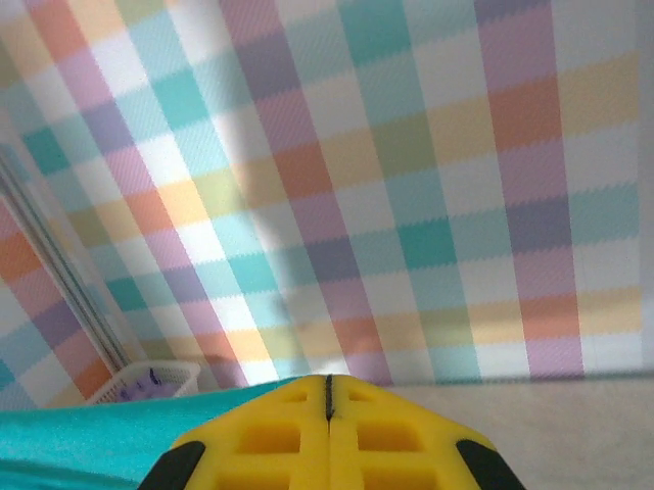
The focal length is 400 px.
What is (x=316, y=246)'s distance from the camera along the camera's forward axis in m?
0.747

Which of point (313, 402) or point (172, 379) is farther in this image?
point (172, 379)

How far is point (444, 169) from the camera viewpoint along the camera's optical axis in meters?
0.627

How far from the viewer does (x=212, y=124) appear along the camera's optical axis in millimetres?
694

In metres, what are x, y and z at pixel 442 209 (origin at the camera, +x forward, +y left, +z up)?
(0.655, -0.197, 0.060)

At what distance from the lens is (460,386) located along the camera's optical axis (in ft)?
2.526

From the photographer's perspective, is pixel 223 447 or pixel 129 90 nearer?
pixel 223 447

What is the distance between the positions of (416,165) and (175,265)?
542 millimetres

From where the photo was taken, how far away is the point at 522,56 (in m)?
0.535

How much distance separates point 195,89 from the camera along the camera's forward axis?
0.674 m

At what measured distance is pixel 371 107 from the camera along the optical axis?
614 mm

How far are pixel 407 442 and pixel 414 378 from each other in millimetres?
804

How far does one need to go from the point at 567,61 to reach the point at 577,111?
2.70 inches

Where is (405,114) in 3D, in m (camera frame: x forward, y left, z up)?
(0.606, -0.126, 0.199)

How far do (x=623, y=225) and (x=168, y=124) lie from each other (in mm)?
760

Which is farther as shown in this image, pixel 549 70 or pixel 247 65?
pixel 247 65

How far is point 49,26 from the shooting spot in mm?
692

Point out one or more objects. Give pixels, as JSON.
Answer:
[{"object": "shirt", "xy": [92, 444]}]
